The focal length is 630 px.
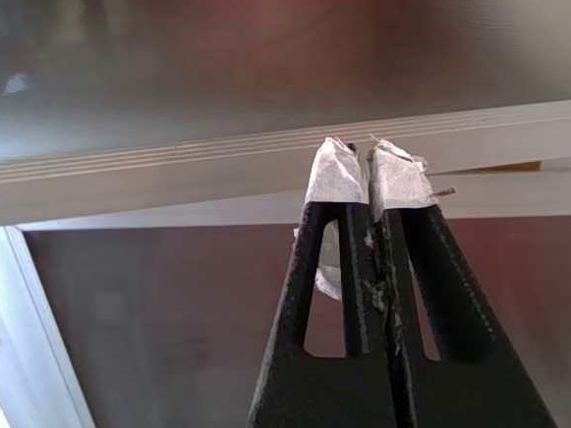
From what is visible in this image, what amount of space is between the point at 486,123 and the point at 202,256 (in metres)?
0.19

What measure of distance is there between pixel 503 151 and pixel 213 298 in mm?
205

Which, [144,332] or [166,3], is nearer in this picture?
[166,3]

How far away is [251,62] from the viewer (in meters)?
0.34

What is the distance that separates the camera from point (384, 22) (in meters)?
0.32

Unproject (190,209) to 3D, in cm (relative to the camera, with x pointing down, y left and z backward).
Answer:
(-0.3, 5.7, -37.4)

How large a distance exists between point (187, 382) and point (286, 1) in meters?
0.29

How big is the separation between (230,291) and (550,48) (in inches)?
9.52

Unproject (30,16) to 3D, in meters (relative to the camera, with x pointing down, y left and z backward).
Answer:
(-0.099, 0.128, -0.317)

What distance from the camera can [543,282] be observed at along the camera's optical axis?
42.0 centimetres

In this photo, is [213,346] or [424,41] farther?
[213,346]

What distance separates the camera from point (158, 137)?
1.166 feet

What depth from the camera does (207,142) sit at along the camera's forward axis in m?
0.36

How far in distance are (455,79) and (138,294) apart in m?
0.24

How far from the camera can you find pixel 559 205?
1.238 feet

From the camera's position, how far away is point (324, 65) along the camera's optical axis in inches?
13.28

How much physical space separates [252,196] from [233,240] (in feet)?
0.12

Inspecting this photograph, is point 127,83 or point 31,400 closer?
point 127,83

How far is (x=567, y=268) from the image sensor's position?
41.2 centimetres

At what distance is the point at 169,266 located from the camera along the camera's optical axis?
404 mm

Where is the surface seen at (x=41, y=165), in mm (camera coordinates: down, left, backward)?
(-28, 142, -371)
